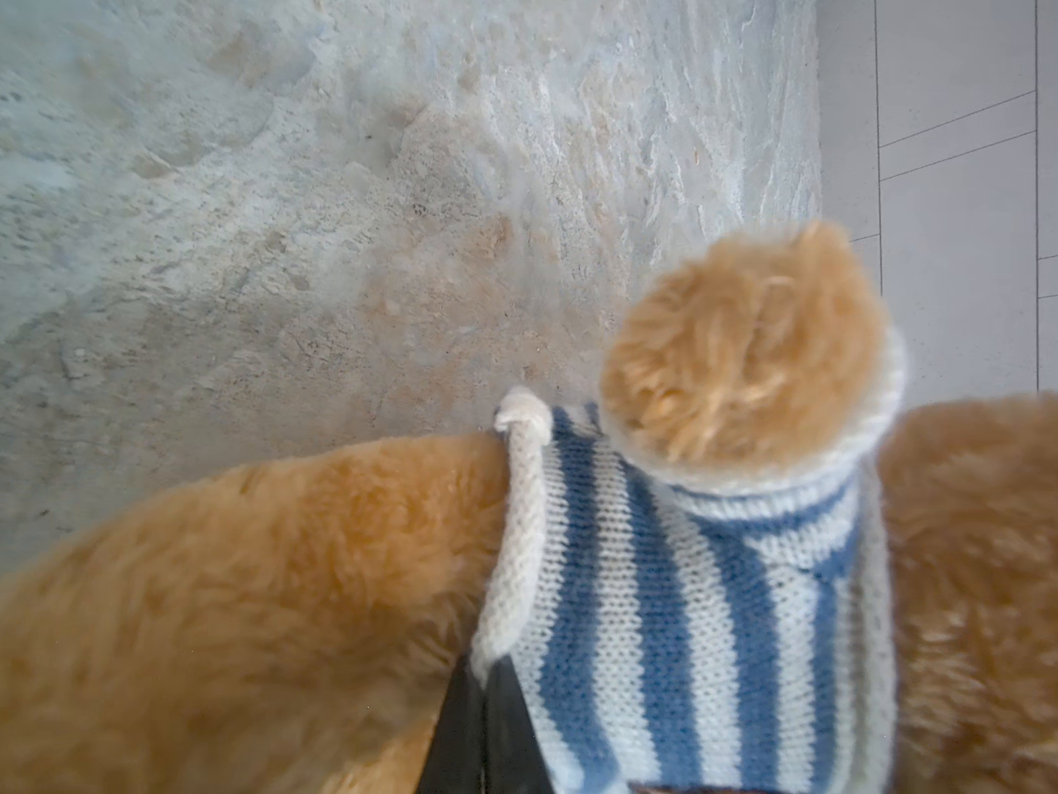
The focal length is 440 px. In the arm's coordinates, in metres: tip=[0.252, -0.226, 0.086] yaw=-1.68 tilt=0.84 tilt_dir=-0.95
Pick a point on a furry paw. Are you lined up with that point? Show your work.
Furry paw: at (741, 343)
Where the gripper would land if it went straight down: (478, 679)
Gap right in the image ~ 0.012 m
Gap up in the image ~ 0.060 m
Image right, in the arm's axes = (cos(yaw), sin(yaw)) = (cos(-1.68), sin(-1.68)) = (-0.109, -0.994)
Image up, in the arm's axes = (-sin(yaw), cos(yaw)) = (0.994, -0.109)
Move = gap right * image right + gap up * image up = 0.012 * (-0.109, -0.994) + 0.060 * (0.994, -0.109) = (0.058, -0.018) m
Goal = tip + move = (0.252, -0.226) + (0.058, -0.018) = (0.310, -0.244) m
Length of the move = sqrt(0.058**2 + (-0.018)**2) = 0.061 m
Lined up (within 0.02 m)? 0.061 >= 0.02, so no
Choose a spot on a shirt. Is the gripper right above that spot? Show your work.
Shirt: at (681, 604)
Where the gripper would land if it went straight down: (478, 679)
Gap right in the image ~ 0.022 m
Gap up in the image ~ 0.018 m
Image right, in the arm's axes = (cos(yaw), sin(yaw)) = (cos(-1.68), sin(-1.68)) = (-0.109, -0.994)
Image up, in the arm's axes = (-sin(yaw), cos(yaw)) = (0.994, -0.109)
Move = gap right * image right + gap up * image up = 0.022 * (-0.109, -0.994) + 0.018 * (0.994, -0.109) = (0.015, -0.024) m
Goal = tip + move = (0.252, -0.226) + (0.015, -0.024) = (0.267, -0.250) m
Length of the move = sqrt(0.015**2 + (-0.024)**2) = 0.028 m
Lined up (within 0.02 m)? 0.028 >= 0.02, so no
